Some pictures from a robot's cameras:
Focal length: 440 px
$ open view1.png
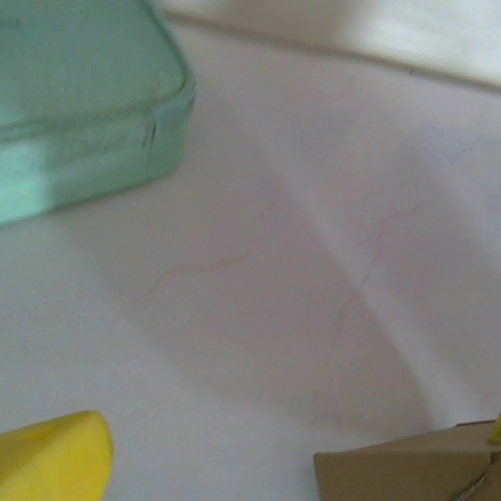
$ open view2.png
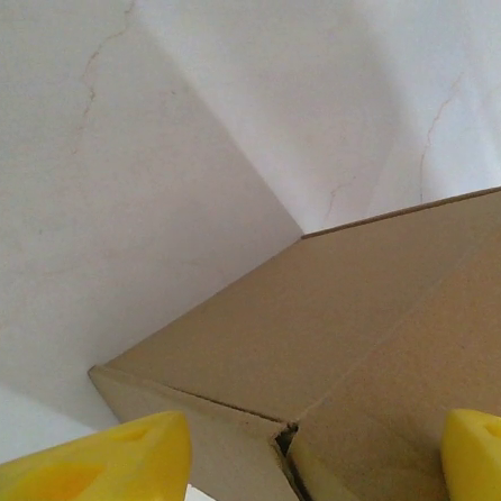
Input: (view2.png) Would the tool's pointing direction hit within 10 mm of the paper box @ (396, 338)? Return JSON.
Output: {"estimate": false}
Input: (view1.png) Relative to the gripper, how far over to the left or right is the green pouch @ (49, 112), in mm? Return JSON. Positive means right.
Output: {"right_mm": -170}
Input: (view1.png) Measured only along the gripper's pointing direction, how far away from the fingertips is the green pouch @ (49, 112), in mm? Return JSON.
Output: {"estimate_mm": 228}
